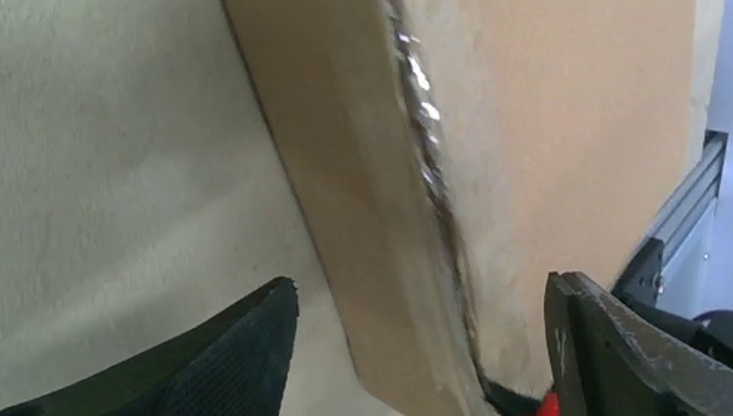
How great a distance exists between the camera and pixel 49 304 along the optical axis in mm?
155

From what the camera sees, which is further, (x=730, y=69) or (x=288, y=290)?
(x=730, y=69)

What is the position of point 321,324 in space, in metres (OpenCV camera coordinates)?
(-0.014, 0.039, 0.226)

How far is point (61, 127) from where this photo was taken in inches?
5.72

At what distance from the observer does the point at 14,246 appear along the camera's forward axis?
0.146m

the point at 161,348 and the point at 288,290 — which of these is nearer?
the point at 161,348

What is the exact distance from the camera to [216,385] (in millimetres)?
104

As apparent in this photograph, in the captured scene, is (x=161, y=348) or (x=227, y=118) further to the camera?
(x=227, y=118)

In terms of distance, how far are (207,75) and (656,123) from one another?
184 millimetres

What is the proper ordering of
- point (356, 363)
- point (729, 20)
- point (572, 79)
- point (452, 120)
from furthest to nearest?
1. point (729, 20)
2. point (356, 363)
3. point (572, 79)
4. point (452, 120)

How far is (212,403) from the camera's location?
102 millimetres

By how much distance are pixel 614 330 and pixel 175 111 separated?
0.377ft

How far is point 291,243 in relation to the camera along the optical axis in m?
0.205

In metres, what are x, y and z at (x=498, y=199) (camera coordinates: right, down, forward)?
(0.034, -0.002, 0.162)

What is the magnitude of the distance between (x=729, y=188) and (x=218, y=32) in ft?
2.085

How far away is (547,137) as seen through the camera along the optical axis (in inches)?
7.23

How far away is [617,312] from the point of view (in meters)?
0.112

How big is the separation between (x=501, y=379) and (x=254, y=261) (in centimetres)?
8.1

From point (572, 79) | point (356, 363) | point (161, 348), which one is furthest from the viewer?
point (356, 363)

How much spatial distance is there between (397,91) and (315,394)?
0.445 ft

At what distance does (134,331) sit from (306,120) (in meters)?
0.069

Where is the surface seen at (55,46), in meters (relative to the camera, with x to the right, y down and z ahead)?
(-0.063, -0.033, 0.140)

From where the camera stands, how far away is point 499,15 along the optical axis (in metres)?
0.149
